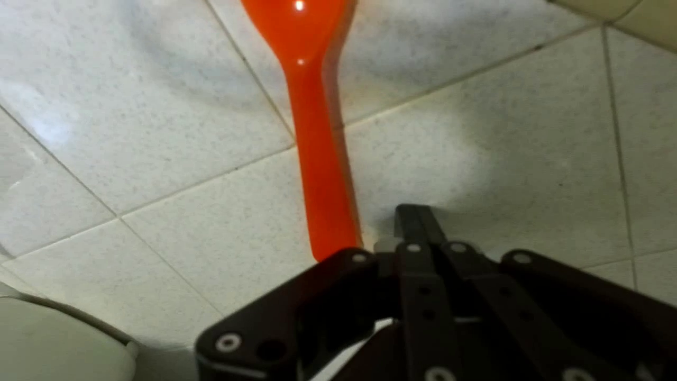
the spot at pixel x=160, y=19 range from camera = 0.13 meters
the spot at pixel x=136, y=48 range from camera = 0.14 meters
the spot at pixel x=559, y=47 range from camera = 0.12 meters
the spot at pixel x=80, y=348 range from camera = 0.25 meters
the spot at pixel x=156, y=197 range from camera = 0.18 meters
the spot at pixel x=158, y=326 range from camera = 0.26 meters
